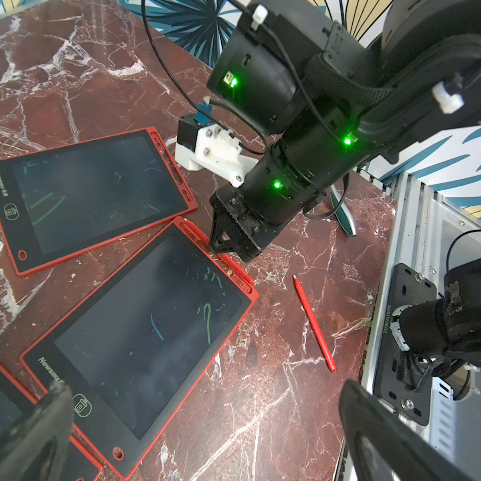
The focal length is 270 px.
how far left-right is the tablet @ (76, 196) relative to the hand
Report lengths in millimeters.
That's 160mm to the left.
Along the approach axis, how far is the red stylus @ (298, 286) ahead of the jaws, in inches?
Something like 9.3in.
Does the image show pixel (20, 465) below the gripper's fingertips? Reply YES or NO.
YES.
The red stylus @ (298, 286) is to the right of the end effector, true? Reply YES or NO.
YES
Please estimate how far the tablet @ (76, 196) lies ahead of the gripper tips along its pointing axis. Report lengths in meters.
Approximately 0.259m.
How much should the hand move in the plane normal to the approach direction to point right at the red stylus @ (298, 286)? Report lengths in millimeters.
Go 127mm to the right and 130mm down.
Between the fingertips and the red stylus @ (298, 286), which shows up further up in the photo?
The red stylus @ (298, 286) is further up in the photo.
